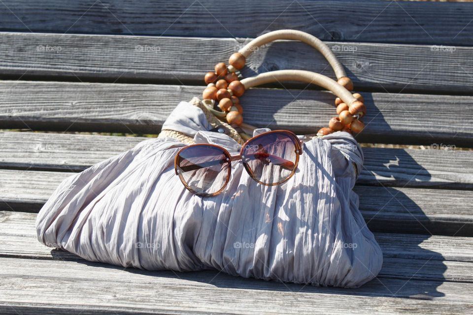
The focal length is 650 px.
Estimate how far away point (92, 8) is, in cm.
97.9
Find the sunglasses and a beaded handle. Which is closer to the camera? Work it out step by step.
Sunglasses: at (253, 154), depth ≈ 67.0 cm
Beaded handle: at (344, 96), depth ≈ 84.8 cm
Compare the depths: 67.0 < 84.8
Closer to the camera: sunglasses
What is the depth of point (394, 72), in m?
0.91
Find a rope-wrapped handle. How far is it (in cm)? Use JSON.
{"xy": [237, 87], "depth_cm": 87.2}
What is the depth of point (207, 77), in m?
0.90
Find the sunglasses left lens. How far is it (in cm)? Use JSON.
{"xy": [203, 169], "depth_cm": 66.9}
